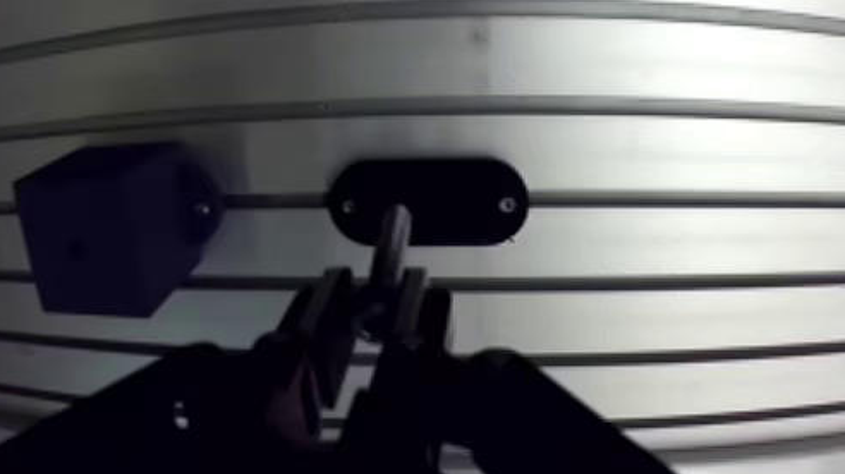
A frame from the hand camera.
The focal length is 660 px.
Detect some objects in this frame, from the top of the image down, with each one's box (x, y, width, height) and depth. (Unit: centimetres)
dark blue box: [14, 143, 208, 175]; 28.0 cm
black oval plate: [326, 158, 203, 88]; 33.6 cm

